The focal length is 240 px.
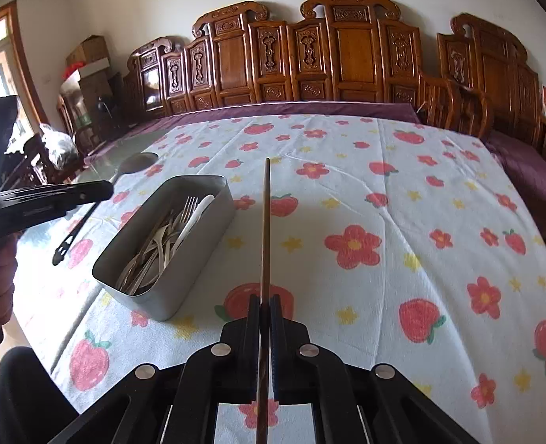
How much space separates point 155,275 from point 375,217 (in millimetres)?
296

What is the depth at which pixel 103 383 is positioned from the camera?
176 millimetres

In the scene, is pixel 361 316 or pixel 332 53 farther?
pixel 332 53

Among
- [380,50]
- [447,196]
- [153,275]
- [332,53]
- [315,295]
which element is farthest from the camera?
[332,53]

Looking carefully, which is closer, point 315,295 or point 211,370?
point 211,370

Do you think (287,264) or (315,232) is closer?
(287,264)

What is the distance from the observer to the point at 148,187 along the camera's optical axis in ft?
1.579

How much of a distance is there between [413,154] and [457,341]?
380mm

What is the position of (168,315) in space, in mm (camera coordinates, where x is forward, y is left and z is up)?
(232, 113, -100)

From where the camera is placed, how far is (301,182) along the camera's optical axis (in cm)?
39.2

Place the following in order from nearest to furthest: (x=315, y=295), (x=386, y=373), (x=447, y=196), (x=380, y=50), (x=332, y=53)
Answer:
(x=386, y=373), (x=315, y=295), (x=447, y=196), (x=380, y=50), (x=332, y=53)

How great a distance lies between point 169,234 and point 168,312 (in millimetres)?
116

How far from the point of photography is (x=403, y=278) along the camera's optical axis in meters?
0.233

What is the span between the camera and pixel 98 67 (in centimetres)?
129.4

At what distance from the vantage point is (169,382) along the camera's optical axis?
62mm

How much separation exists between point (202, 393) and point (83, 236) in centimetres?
50.8

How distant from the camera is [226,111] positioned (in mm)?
1243

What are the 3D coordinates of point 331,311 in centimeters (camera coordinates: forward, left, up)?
(22.0, -5.8, -8.6)

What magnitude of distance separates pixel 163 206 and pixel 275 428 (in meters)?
0.340

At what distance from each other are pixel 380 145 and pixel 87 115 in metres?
2.044

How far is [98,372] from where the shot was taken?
0.186m

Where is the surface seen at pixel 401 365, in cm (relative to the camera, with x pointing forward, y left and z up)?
(16.5, -11.6, -12.4)

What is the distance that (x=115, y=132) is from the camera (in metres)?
1.534
